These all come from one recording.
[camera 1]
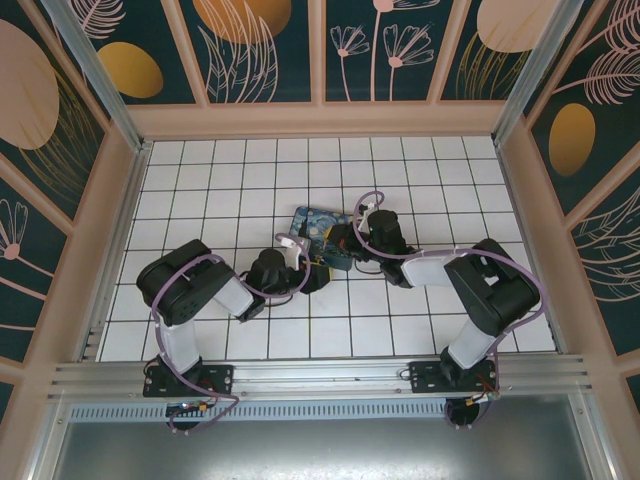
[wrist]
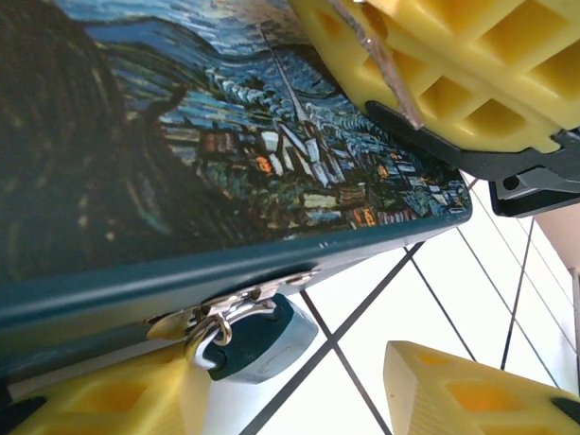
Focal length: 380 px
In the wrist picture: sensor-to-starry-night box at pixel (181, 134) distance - 0.049 metres.
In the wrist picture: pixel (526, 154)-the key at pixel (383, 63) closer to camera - The key at pixel (383, 63).
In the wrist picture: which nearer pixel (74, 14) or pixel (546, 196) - Pixel (74, 14).
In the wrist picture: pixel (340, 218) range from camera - 0.064 metres.
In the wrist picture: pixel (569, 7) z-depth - 0.051 metres.
